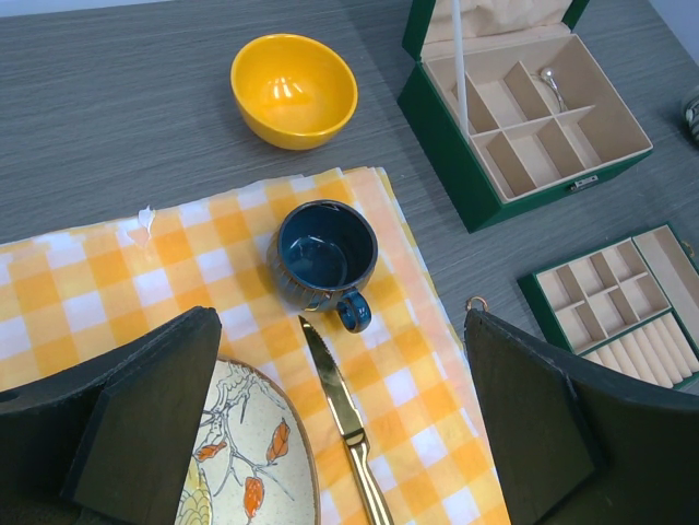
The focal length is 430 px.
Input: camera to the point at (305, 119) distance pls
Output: Approximately 16.4 inches.
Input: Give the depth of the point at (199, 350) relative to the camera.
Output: Approximately 5.1 inches.
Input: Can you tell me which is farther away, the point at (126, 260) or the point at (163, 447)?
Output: The point at (126, 260).
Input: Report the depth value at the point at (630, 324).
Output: Approximately 17.2 inches.
